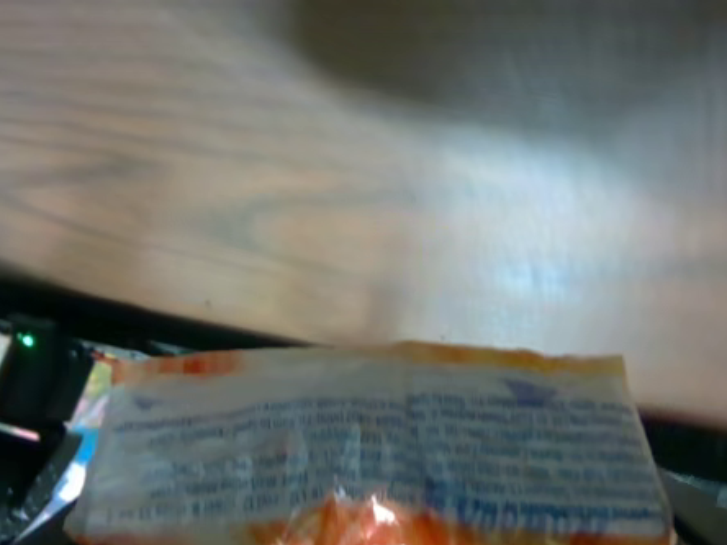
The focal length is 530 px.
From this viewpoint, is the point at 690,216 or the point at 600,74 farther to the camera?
the point at 690,216

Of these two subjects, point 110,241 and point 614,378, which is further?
point 110,241

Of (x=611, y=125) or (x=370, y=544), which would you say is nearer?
(x=370, y=544)

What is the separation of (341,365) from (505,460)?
0.94 inches

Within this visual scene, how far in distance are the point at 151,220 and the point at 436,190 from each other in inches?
4.35

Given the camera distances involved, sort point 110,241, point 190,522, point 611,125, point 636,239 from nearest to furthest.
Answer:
point 190,522 → point 611,125 → point 636,239 → point 110,241

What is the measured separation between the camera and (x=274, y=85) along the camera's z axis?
0.314ft

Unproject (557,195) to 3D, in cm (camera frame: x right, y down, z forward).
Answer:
(3.8, -1.5, 10.5)

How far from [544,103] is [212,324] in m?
0.295

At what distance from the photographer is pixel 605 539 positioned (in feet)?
0.199

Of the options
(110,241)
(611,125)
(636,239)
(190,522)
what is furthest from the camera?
(110,241)

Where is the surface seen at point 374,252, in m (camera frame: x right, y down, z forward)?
(0.003, -0.006, 0.158)

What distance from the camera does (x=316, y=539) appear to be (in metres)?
0.062

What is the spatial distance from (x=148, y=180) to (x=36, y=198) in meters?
0.073

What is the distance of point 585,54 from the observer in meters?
0.072

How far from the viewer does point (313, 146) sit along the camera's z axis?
4.38 inches

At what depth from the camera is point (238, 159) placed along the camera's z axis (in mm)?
125

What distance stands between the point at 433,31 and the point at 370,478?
60 millimetres

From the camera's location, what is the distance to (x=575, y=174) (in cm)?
9.8

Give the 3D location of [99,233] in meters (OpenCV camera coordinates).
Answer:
(-0.107, -0.016, 0.213)

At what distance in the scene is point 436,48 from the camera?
0.255 feet

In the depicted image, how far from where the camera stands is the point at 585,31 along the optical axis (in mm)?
69

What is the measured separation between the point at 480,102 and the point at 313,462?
0.061 m
